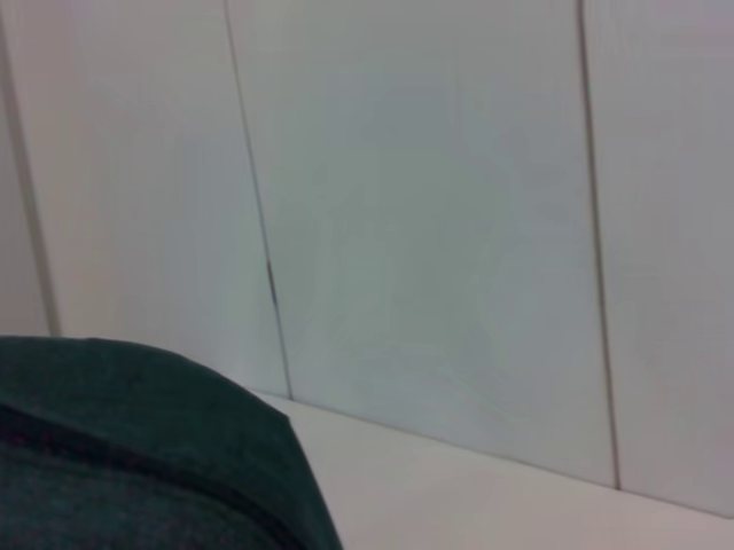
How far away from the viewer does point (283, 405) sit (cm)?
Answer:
72.5 cm
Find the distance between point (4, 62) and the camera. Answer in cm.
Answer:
112.5 cm
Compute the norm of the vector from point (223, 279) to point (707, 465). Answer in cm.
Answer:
52.8 cm
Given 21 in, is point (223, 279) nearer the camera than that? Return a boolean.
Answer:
False
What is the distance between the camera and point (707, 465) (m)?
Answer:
0.410 m
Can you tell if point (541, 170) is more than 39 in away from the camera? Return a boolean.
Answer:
False
